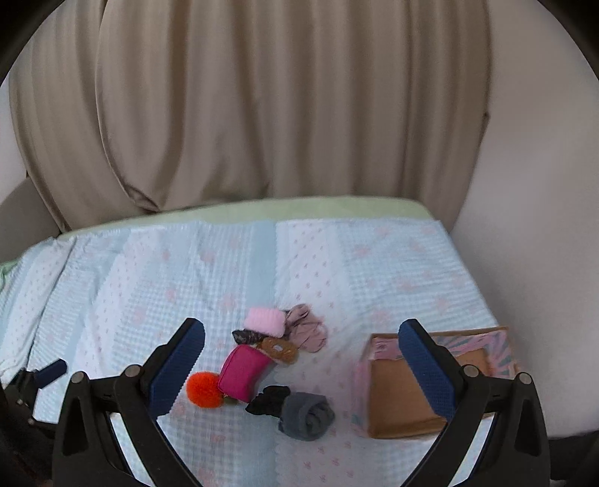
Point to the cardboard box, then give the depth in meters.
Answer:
(397, 397), 0.298 meters

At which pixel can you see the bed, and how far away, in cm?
(393, 262), 49.9 cm

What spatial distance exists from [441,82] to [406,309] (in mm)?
637

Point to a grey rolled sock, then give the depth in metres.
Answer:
(307, 415), 0.259 metres

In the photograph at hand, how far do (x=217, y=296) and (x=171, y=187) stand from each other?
0.431 m

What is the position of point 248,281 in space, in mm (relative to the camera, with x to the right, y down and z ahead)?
(-111, 58, 479)

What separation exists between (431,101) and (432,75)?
0.086 metres

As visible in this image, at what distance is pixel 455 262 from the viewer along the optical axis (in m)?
0.492

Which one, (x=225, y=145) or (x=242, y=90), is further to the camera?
(x=225, y=145)

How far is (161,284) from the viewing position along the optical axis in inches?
18.64

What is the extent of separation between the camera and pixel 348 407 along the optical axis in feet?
0.996

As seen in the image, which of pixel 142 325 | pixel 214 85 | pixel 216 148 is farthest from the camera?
pixel 216 148

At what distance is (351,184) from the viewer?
0.713 m

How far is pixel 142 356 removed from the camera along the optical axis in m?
0.349

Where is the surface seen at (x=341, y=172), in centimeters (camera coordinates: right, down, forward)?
(12.7, -25.2, 68.4)

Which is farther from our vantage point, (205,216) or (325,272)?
(205,216)

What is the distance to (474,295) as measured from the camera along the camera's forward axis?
16.62 inches

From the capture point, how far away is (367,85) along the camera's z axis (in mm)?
518

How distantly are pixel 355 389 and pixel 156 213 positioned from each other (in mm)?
771

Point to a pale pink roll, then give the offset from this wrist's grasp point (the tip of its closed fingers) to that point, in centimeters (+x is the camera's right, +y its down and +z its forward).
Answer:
(264, 320), offset (-6.5, 7.8, 25.3)

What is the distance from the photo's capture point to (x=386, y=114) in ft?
1.862
